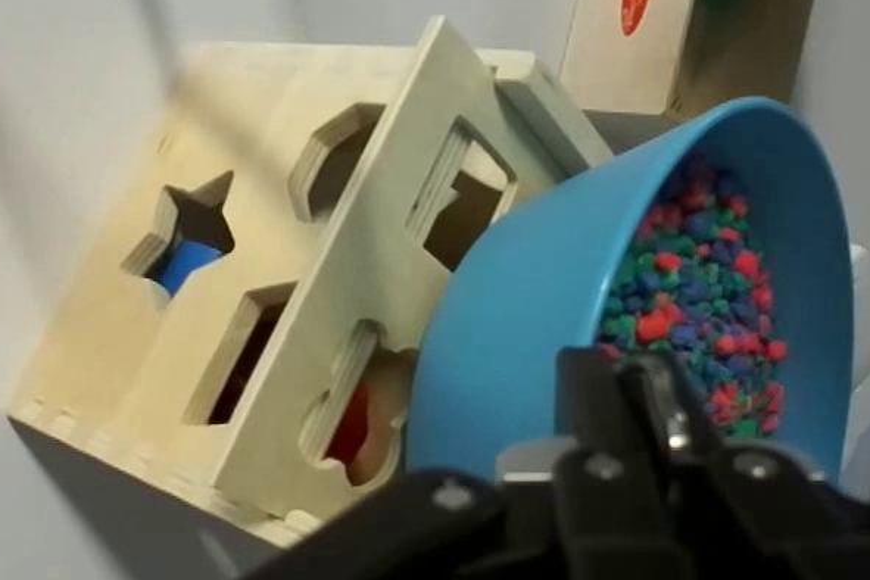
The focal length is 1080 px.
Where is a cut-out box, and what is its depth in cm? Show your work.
Location: (171, 386)
Opposite edges: (191, 502), (442, 22)
Apparent span = √((442 - 191)² + (502 - 22)²) = 542 px
Real span ≈ 13.3 cm
Depth = focal length × real span / apparent span = 1080 × 13.3 / 542 = 26.5 cm
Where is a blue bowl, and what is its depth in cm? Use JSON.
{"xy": [524, 295], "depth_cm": 23.2}
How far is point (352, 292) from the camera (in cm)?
25.8
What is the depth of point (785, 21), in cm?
58.7
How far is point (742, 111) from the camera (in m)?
0.251
